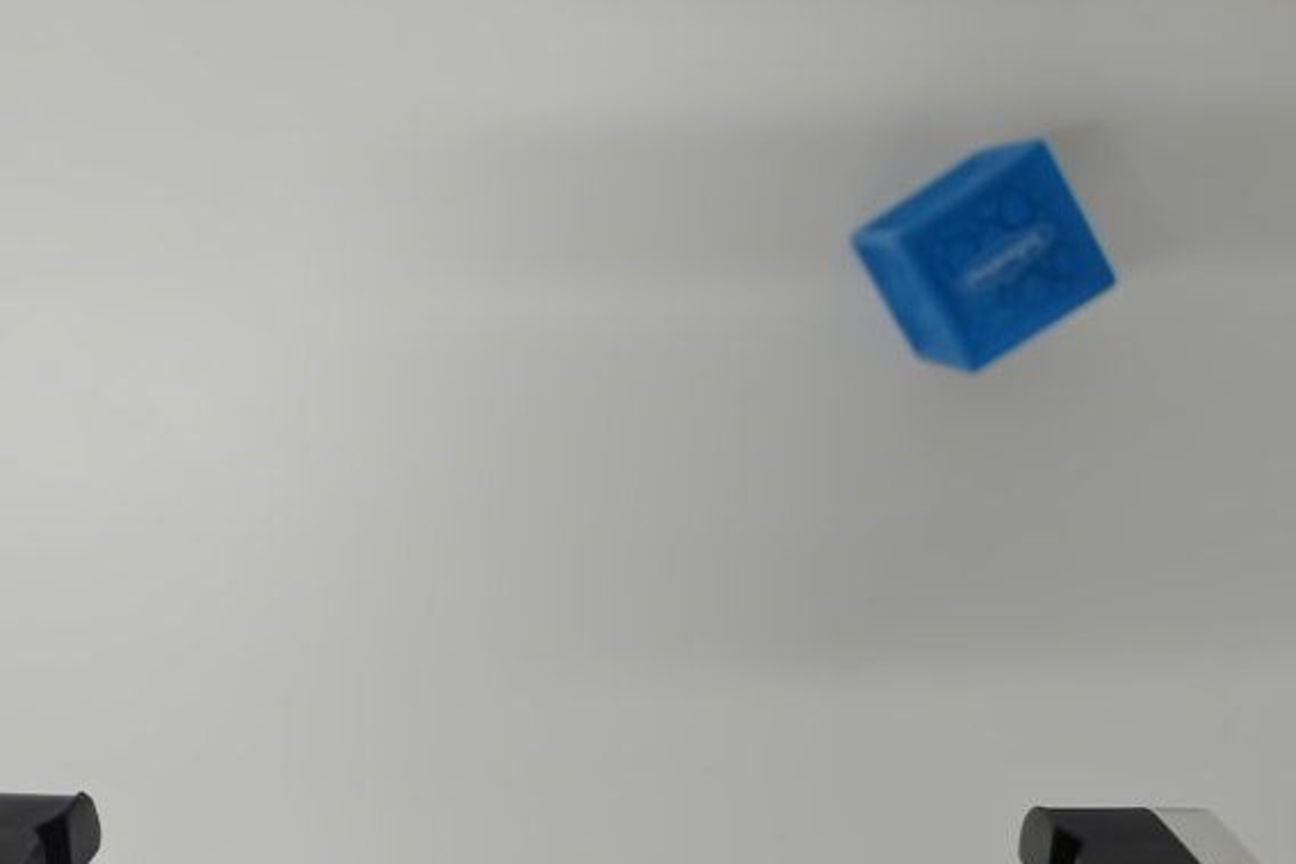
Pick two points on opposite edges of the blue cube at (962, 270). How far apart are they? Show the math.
True span ≈ 7.1 cm
Endpoints: (889, 314), (1077, 201)
Span in the image = √((1077 - 889)² + (314 - 201)²) = 219 px
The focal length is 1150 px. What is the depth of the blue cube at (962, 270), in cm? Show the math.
Depth = focal length · true span / span in the image = 1150 · 7.1 / 219 = 37.3 cm
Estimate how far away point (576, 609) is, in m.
0.448
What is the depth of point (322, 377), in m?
0.423
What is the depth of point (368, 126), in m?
0.404
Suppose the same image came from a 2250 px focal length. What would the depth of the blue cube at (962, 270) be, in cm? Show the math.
Depth = focal length · true span / span in the image = 2250 · 7.1 / 219 = 72.9 cm
